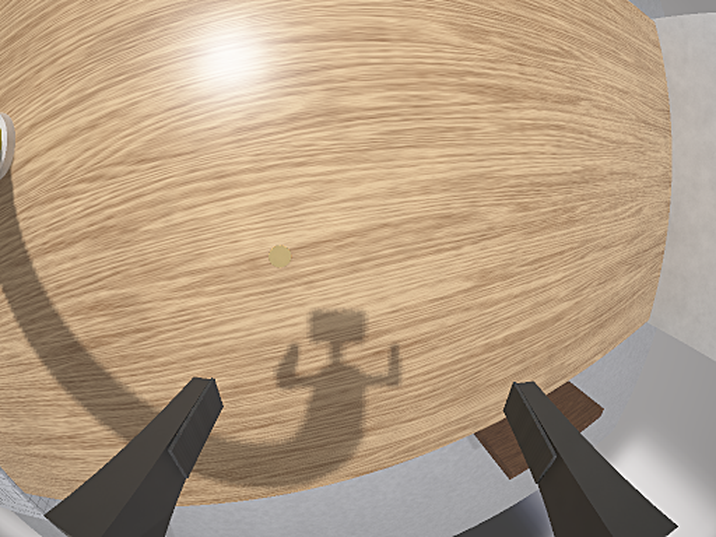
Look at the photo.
How far sideways must you move the gripper to be aligned with the coin seen at (280, 256)? Reply in plain English. 9 centimetres to the left, more or less.
Am I supposed to move up or down in my camera frame to point at the spot at (237, 430)? Reply in plain English. In the picture, down.
Where does the spot at (56, 130) sit relative to the end effector, in its frame, along all three axes? Reply in plain English. Shift 35 centimetres to the left, 15 centimetres up and 16 centimetres forward.
